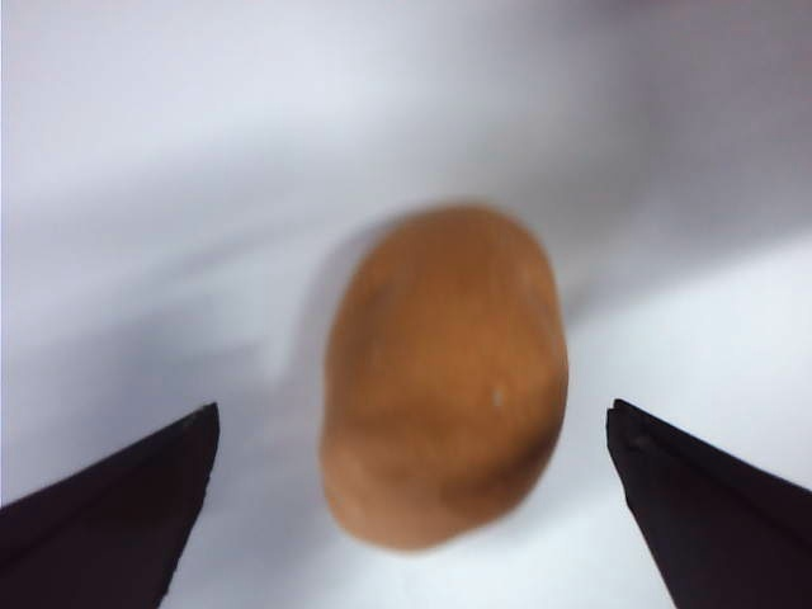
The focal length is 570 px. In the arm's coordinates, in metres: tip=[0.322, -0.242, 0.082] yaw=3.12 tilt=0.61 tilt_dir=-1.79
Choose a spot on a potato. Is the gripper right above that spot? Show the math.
Potato: pixel (444, 374)
Where the gripper would land: (412, 422)
Offset right in the image: about 0.009 m
Offset up in the image: about 0.011 m
Image right, in the arm's axes = (cos(yaw), sin(yaw)) = (cos(3.12), sin(3.12)) = (-1.000, 0.022)
Image up, in the arm's axes = (-sin(yaw), cos(yaw)) = (-0.022, -1.000)
Move = offset right * image right + offset up * image up = 0.009 * (-1.000, 0.022) + 0.011 * (-0.022, -1.000) = (-0.009, -0.011) m
Target = tip + move = (0.322, -0.242) + (-0.009, -0.011) = (0.313, -0.253) m
Length of the move = sqrt((-0.009)^2 + (-0.011)^2) = 0.014 m
Lined up (within 0.02 m)? 0.014 < 0.02, so yes
